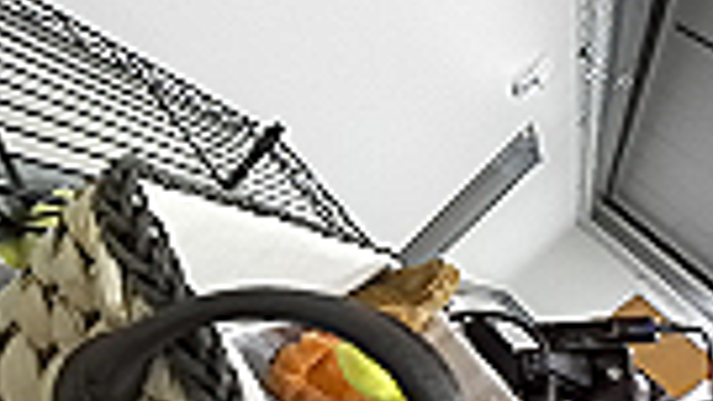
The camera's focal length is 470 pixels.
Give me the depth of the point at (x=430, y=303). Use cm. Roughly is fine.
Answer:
about 51cm
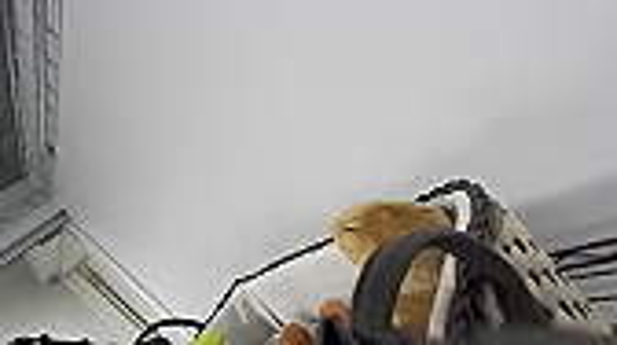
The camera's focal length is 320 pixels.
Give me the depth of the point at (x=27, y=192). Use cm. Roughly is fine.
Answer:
about 117cm
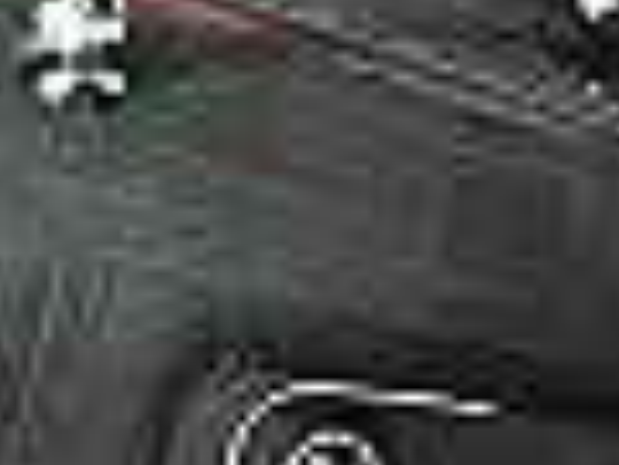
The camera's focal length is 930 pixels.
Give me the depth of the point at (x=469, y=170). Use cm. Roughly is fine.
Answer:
about 87cm
